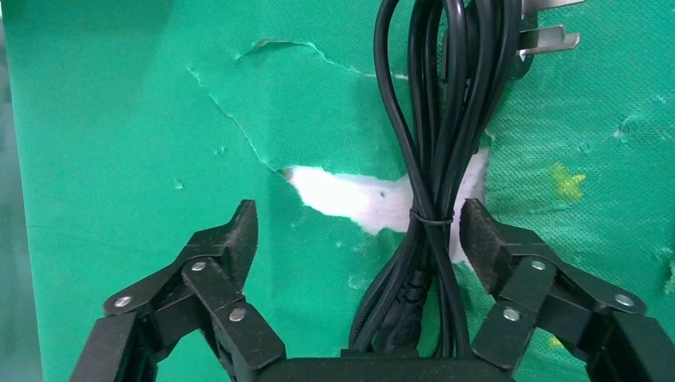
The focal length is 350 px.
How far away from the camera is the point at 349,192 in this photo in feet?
0.622

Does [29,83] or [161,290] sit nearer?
[161,290]

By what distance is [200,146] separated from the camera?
0.224m

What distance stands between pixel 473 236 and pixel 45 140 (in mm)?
330

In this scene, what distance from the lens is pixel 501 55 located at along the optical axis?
120mm

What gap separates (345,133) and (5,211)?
1.109 ft

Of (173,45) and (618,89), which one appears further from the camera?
(173,45)

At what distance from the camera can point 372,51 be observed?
6.75 inches

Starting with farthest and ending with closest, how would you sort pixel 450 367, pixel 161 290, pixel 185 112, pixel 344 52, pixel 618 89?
pixel 185 112 → pixel 344 52 → pixel 618 89 → pixel 161 290 → pixel 450 367

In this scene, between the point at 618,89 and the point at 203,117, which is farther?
the point at 203,117

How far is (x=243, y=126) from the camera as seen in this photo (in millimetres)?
209

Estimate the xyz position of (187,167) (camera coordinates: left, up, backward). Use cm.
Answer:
(10.1, 1.9, -23.1)

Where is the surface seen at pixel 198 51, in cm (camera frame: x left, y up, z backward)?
(8.7, 8.9, -21.3)

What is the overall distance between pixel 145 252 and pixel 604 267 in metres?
0.282

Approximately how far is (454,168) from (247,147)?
0.126m

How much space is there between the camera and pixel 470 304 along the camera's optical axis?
17.3cm

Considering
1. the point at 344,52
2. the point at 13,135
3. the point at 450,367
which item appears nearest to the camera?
the point at 450,367

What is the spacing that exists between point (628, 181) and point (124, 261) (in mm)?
318

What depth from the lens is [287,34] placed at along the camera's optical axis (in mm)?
188

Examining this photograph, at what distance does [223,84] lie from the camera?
0.689ft

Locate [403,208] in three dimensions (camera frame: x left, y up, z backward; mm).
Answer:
(-34, -7, -180)

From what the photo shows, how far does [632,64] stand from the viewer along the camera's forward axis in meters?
0.135

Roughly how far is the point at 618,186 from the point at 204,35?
0.750ft
